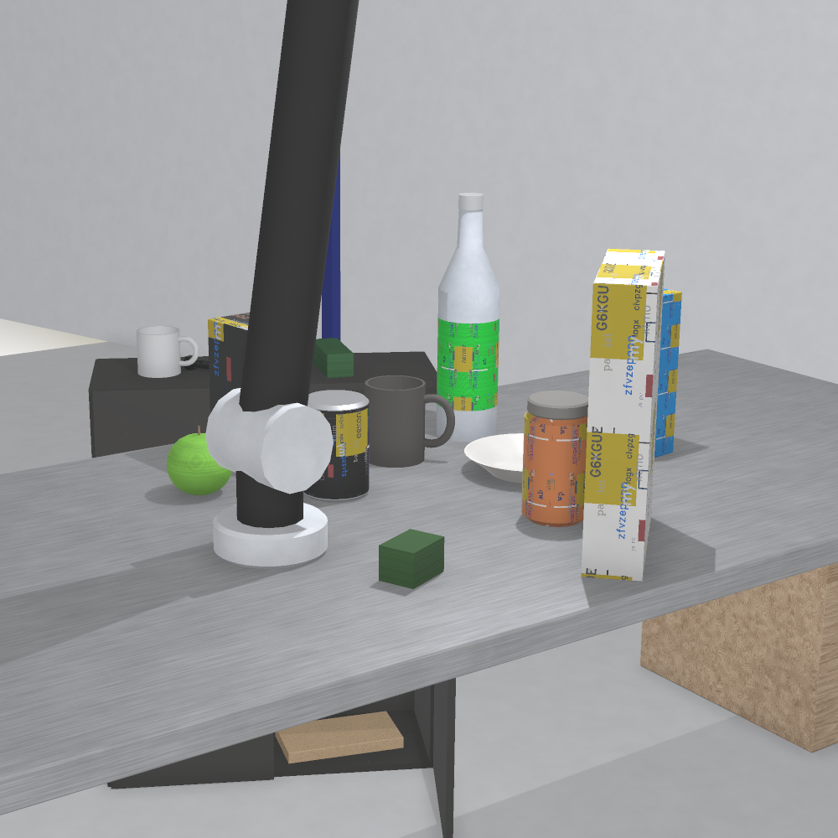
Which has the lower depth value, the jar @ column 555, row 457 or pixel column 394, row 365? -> The jar @ column 555, row 457
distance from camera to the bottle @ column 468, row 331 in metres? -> Approximately 1.9 metres
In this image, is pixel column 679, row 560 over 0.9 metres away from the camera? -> Yes
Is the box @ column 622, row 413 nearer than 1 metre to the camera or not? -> No
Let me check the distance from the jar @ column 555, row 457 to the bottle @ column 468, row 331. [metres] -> Approximately 0.3 metres
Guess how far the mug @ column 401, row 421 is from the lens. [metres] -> Approximately 1.9 metres
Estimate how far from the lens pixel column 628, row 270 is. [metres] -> Approximately 1.5 metres
